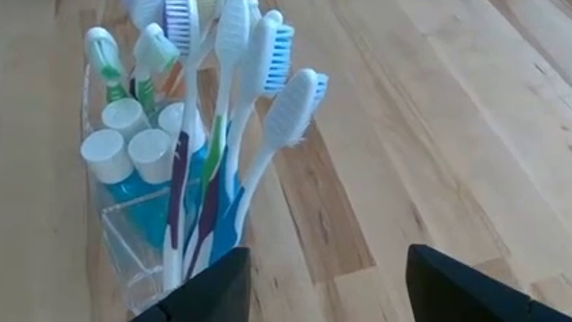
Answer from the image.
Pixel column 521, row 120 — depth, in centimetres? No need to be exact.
35 centimetres

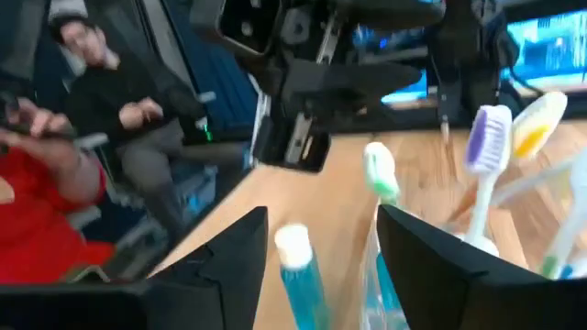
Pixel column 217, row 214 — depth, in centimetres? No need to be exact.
42 centimetres

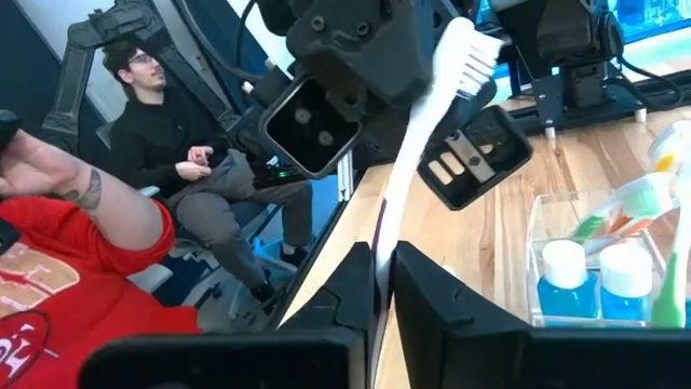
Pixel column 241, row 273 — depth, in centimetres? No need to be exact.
148 centimetres

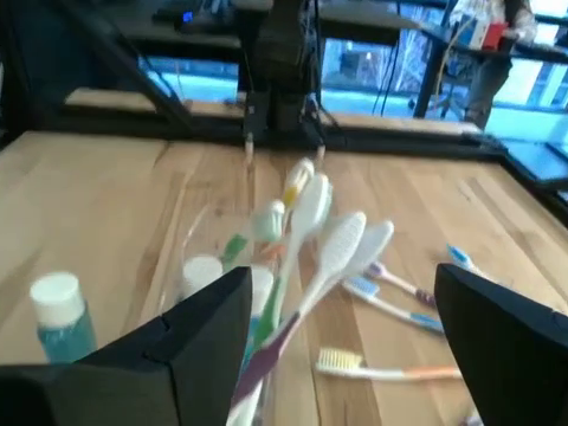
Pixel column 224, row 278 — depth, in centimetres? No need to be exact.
10 centimetres

